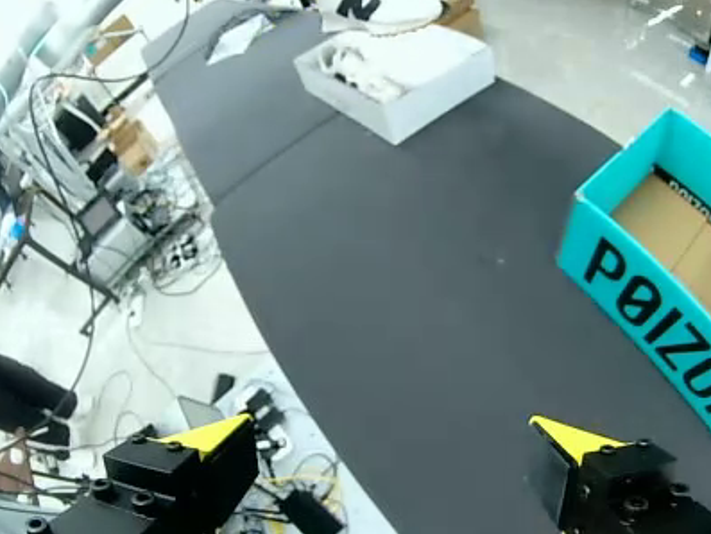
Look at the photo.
Does the teal box at (677, 341) or the counter at (409, 226) sit farther from the camera? Answer in a sentence. Answer: Of the teal box at (677, 341) and the counter at (409, 226), the one with the larger depth is the counter.
whats closer to the camera the spot at pixel (452, 386) or the spot at pixel (199, 387)
Answer in a sentence. Answer: Between the spot at pixel (452, 386) and the spot at pixel (199, 387), the one closer to the camera is the spot at pixel (452, 386).
the spot at pixel (201, 416) or the spot at pixel (565, 210) nearer to camera
Answer in a sentence. Answer: Depth-wise, of the spot at pixel (201, 416) and the spot at pixel (565, 210), the nearer is the spot at pixel (565, 210).
How far away from the viewer does the spot at pixel (138, 27) sit in millimetres? A rough figure will do. Answer in a sentence. Answer: In camera coordinates, the spot at pixel (138, 27) has a depth of 3210 millimeters.
How far apart, point to point, are the counter at (409, 226) and the teal box at (677, 341) in millimetres? A rough figure will do. Answer in a sentence. Answer: The estimated distance from the teal box at (677, 341) to the counter at (409, 226) is 433 millimeters.
The spot at pixel (199, 205) is further than the spot at pixel (552, 210) by how much in millimetres? A rough figure will do. Answer in a sentence. Answer: Along the depth axis, the spot at pixel (199, 205) lies beyond the spot at pixel (552, 210) by 1487 millimeters.
How far do you reckon the spot at pixel (552, 210) is from the spot at pixel (138, 27) in millimetres? A rough figure will do. Answer in a sentence. Answer: distance from the spot at pixel (552, 210) to the spot at pixel (138, 27) is roughly 4755 millimeters
